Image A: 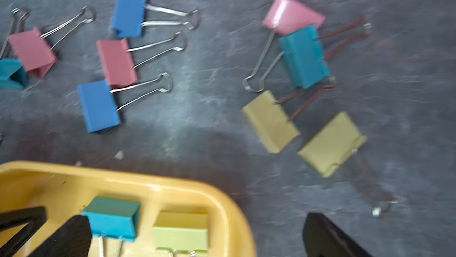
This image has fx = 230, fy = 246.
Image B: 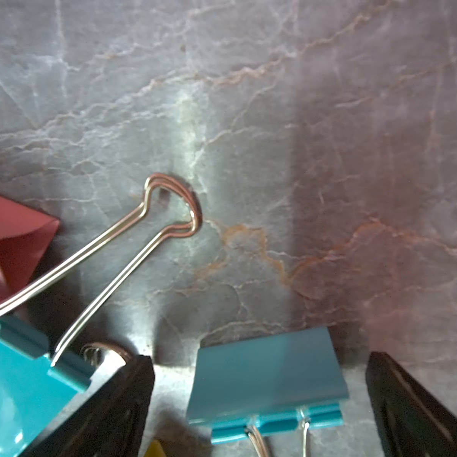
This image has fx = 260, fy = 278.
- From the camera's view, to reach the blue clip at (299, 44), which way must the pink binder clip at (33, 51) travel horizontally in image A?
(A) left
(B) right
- B
